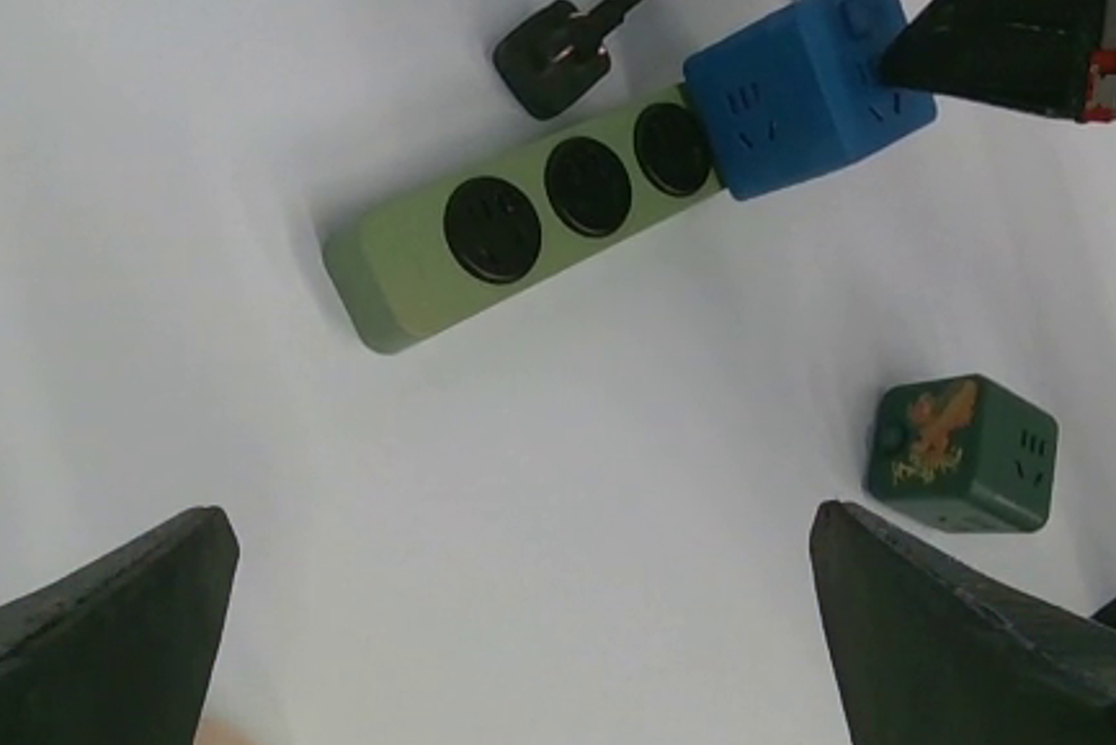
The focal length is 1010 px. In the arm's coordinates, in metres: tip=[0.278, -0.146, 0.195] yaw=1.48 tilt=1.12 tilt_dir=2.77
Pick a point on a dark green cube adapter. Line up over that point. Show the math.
Dark green cube adapter: pixel (965, 454)
Spot straight below the gripper: (220, 556)
Gap right in the image ≈ 0.295 m
Gap up in the image ≈ 0.042 m
Image right, in the arm's axes = (cos(yaw), sin(yaw)) = (cos(1.48), sin(1.48)) = (0.091, 0.996)
Image up, in the arm's axes = (-sin(yaw), cos(yaw)) = (-0.996, 0.091)
Move = gap right * image right + gap up * image up = 0.295 * (0.091, 0.996) + 0.042 * (-0.996, 0.091) = (-0.015, 0.298) m
Target = tip + move = (0.278, -0.146) + (-0.015, 0.298) = (0.263, 0.152) m
Distance to move = sqrt((-0.015)^2 + 0.298^2) = 0.298 m
Lined up already (within 0.02 m)? 0.298 >= 0.02, so no
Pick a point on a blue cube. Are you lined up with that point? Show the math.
Blue cube: pixel (792, 104)
Spot straight below the gripper: (220, 556)
Gap right in the image ≈ 0.175 m
Gap up in the image ≈ 0.159 m
Image right, in the arm's axes = (cos(yaw), sin(yaw)) = (cos(1.48), sin(1.48)) = (0.091, 0.996)
Image up, in the arm's axes = (-sin(yaw), cos(yaw)) = (-0.996, 0.091)
Move = gap right * image right + gap up * image up = 0.175 * (0.091, 0.996) + 0.159 * (-0.996, 0.091) = (-0.142, 0.189) m
Target = tip + move = (0.278, -0.146) + (-0.142, 0.189) = (0.136, 0.043) m
Distance to move = sqrt((-0.142)^2 + 0.189^2) = 0.236 m
Lined up (within 0.02 m)? 0.236 >= 0.02, so no
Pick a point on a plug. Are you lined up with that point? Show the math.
Plug: pixel (552, 60)
Spot straight below the gripper: (220, 556)
Gap right in the image ≈ 0.108 m
Gap up in the image ≈ 0.182 m
Image right, in the arm's axes = (cos(yaw), sin(yaw)) = (cos(1.48), sin(1.48)) = (0.091, 0.996)
Image up, in the arm's axes = (-sin(yaw), cos(yaw)) = (-0.996, 0.091)
Move = gap right * image right + gap up * image up = 0.108 * (0.091, 0.996) + 0.182 * (-0.996, 0.091) = (-0.171, 0.124) m
Target = tip + move = (0.278, -0.146) + (-0.171, 0.124) = (0.107, -0.022) m
Distance to move = sqrt((-0.171)^2 + 0.124^2) = 0.211 m
Lined up (within 0.02 m)? 0.211 >= 0.02, so no
